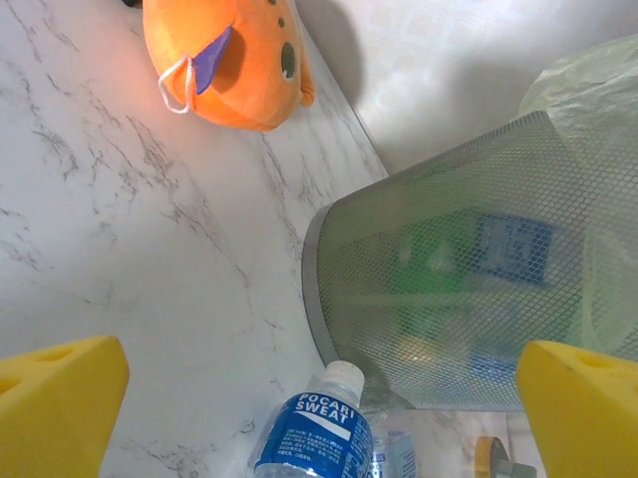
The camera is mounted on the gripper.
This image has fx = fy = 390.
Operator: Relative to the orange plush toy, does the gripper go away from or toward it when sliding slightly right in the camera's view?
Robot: away from
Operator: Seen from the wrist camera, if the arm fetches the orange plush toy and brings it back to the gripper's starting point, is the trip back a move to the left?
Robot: no
